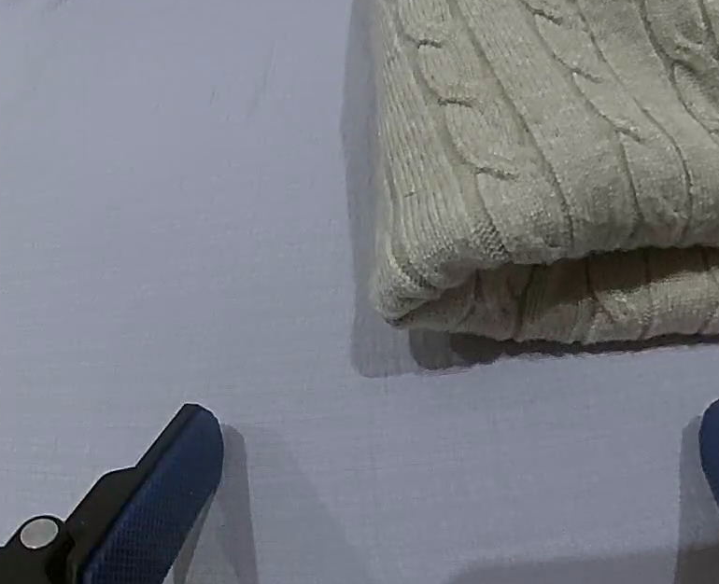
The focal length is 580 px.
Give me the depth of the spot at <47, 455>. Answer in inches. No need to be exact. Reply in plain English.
The spot at <47, 455> is at a depth of 5 in.
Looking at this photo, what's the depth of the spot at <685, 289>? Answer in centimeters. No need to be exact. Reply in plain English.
The camera is separated from the spot at <685, 289> by 11 cm.
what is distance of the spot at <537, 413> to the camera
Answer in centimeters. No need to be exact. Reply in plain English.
Measured from the camera, the spot at <537, 413> is 12 cm away.
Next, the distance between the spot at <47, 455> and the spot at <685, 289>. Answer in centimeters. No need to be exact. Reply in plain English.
The spot at <685, 289> lies at a distance from the spot at <47, 455> of about 16 cm.
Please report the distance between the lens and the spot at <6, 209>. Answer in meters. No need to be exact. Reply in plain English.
In camera coordinates, the spot at <6, 209> has a depth of 0.18 m.
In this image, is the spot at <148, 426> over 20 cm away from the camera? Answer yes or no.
no
